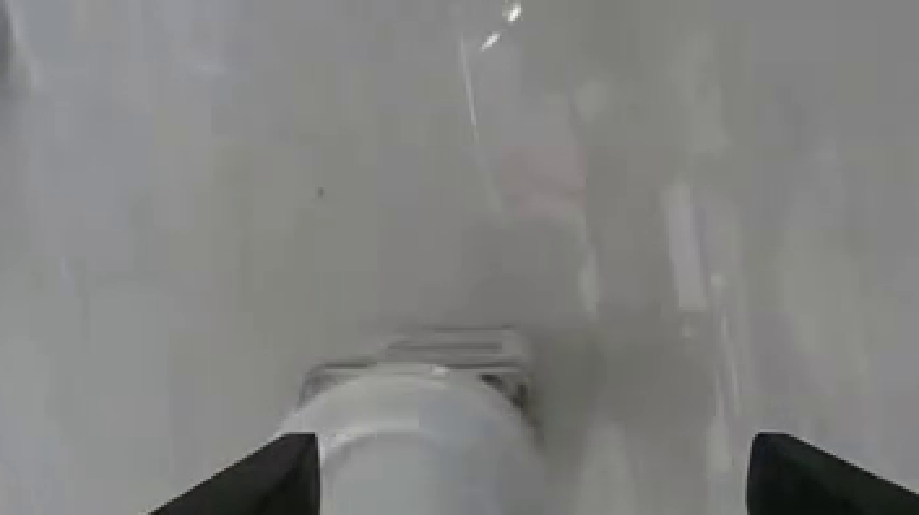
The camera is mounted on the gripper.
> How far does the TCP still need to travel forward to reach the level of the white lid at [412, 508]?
18 mm
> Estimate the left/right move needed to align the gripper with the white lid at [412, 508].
19 mm left
